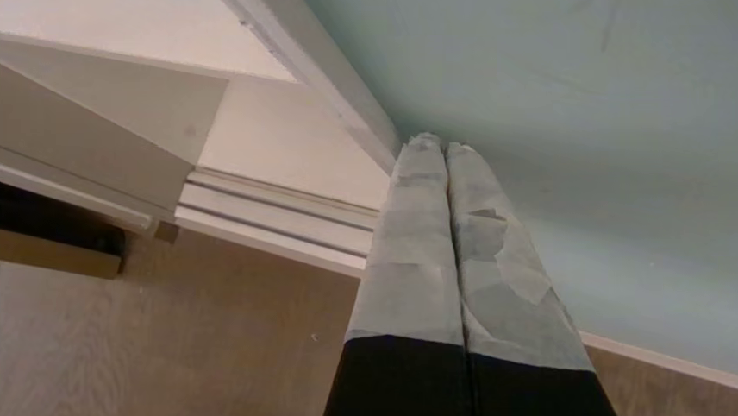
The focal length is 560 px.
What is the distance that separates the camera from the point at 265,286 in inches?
39.55

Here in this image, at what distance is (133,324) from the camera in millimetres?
1063

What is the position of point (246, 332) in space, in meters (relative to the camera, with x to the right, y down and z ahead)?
(-0.215, 0.218, 0.991)

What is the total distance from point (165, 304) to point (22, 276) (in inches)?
14.10

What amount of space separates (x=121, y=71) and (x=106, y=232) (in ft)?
1.410

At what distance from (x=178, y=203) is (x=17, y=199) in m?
0.280

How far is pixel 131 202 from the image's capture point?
0.924 metres

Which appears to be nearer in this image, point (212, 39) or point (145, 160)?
point (212, 39)

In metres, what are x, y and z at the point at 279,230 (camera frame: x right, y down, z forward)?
(-0.149, 0.036, 0.941)

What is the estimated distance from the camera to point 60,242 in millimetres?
951

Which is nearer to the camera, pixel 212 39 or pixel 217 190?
pixel 212 39

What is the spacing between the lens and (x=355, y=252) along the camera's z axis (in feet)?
2.905

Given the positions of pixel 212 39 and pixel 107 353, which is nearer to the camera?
pixel 212 39

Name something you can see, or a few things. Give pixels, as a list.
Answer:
- door (653, 86)

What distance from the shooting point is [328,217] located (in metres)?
0.918

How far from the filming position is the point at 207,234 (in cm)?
102.2

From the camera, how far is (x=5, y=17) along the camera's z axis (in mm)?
539

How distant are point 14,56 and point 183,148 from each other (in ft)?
1.080
